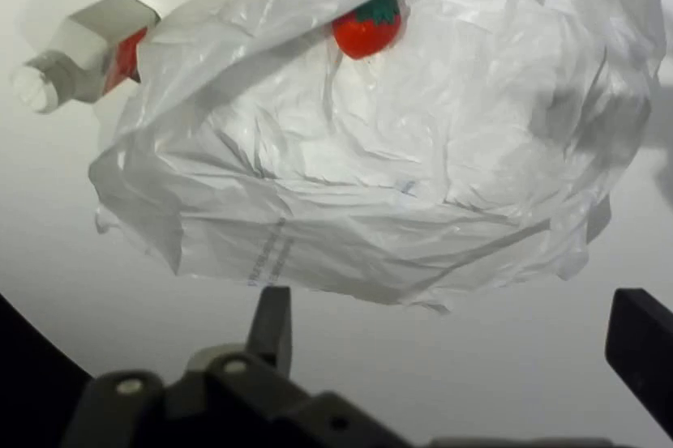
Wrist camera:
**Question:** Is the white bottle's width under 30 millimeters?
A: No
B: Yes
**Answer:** A

